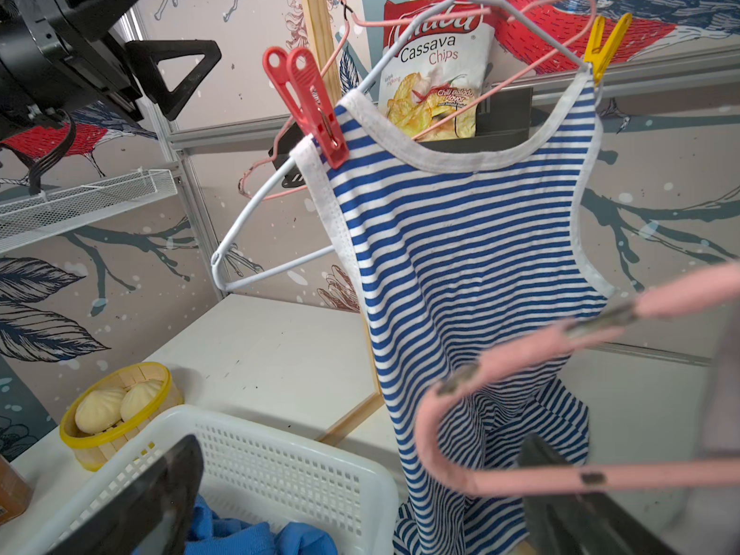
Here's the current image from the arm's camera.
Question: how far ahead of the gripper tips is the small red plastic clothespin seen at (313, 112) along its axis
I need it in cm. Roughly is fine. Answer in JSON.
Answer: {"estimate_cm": 12}

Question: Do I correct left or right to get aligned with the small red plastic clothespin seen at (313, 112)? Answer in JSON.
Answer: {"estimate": "left"}

